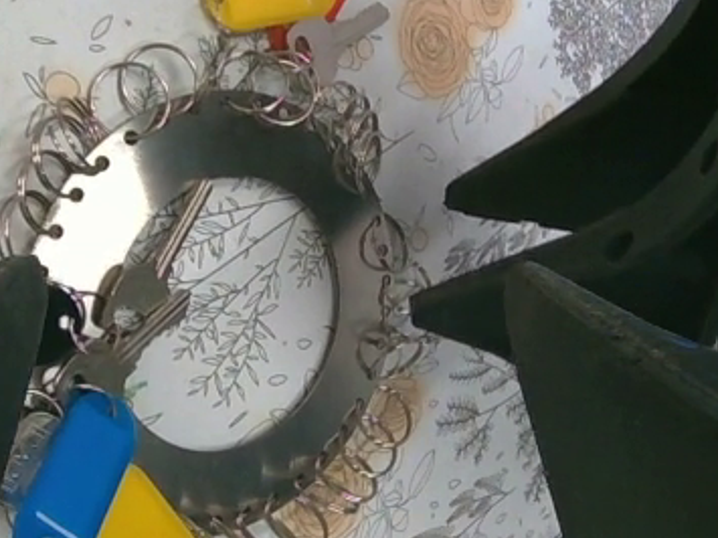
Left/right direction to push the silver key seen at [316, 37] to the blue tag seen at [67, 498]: left.
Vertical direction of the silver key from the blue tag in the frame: up
